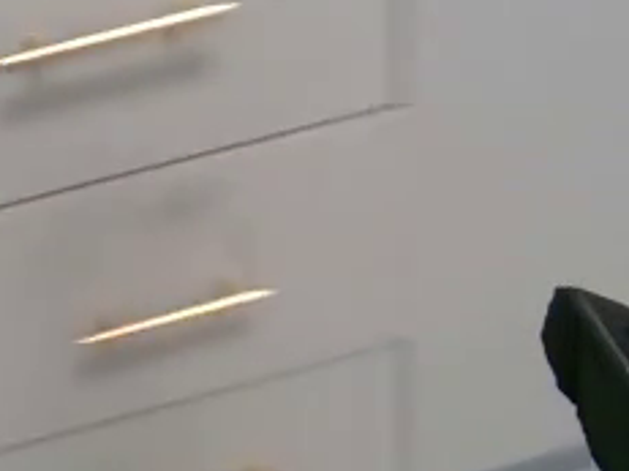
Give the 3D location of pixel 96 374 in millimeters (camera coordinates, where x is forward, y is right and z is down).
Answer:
(756, -191, 121)

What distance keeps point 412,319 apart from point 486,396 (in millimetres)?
169

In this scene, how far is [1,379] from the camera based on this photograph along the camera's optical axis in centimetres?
71.8

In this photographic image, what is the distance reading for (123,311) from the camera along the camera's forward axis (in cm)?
73.4

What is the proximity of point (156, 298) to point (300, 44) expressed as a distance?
0.233 m

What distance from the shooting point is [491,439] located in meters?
1.034

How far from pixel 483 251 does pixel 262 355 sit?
0.733 ft

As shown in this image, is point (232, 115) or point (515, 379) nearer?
point (232, 115)

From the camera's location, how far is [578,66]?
0.789 metres

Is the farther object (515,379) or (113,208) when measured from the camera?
(515,379)

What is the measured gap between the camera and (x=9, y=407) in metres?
0.736

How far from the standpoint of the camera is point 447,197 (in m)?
0.810

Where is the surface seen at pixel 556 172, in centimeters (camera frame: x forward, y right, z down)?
(84.3, 20.6, -5.2)

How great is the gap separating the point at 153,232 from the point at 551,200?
1.212ft

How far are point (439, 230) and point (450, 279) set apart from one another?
6.0 centimetres

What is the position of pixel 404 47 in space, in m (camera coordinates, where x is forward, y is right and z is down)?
(0.716, 0.063, -0.140)

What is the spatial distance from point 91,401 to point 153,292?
4.84 inches

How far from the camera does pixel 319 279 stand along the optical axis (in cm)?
80.0

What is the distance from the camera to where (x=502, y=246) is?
86.7cm

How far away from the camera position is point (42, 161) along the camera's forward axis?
63.8cm
